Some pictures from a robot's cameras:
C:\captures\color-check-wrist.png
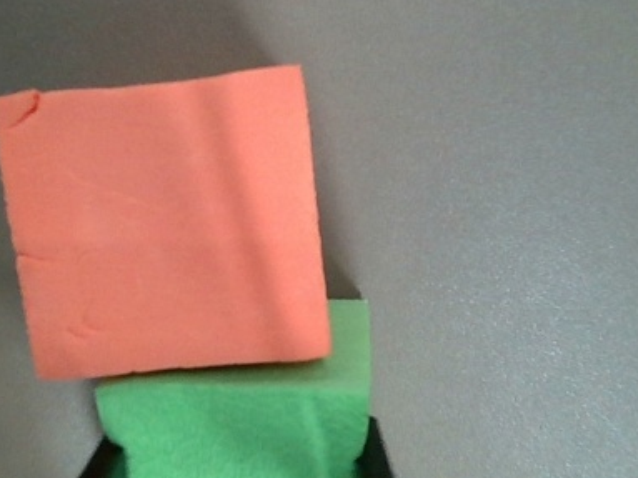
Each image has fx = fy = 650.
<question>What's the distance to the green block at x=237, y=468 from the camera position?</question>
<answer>13.1 centimeters</answer>
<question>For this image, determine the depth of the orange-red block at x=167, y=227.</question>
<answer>12.6 centimeters</answer>
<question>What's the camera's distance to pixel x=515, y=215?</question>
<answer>18.7 centimeters</answer>
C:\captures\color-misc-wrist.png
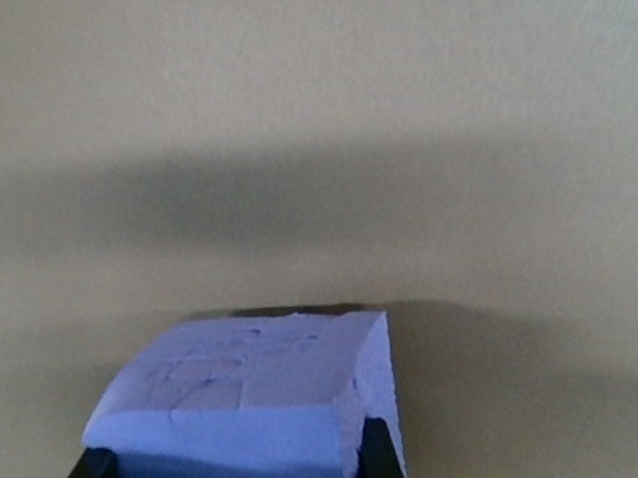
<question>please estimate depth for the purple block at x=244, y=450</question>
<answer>12.4 centimeters</answer>
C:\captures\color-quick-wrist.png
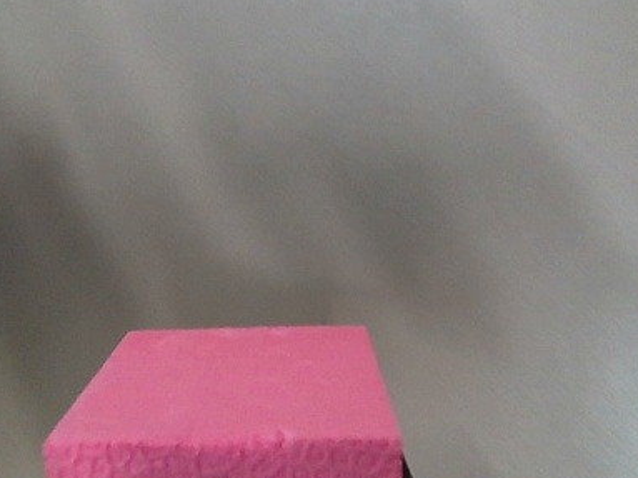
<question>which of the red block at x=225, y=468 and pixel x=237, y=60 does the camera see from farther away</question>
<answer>Pixel x=237, y=60</answer>
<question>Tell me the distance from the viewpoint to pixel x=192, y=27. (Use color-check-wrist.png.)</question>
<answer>17.7 centimeters</answer>
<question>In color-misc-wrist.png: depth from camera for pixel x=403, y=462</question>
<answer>19.1 centimeters</answer>
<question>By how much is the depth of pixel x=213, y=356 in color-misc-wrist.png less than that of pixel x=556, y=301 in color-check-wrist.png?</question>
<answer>4.3 centimeters</answer>
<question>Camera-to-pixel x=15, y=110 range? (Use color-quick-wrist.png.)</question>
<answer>30.4 centimeters</answer>
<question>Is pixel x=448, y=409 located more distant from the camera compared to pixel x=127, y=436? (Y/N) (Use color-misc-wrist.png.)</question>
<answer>Y</answer>
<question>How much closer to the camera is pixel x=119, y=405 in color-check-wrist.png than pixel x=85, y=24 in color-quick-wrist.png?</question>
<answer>16.1 centimeters</answer>
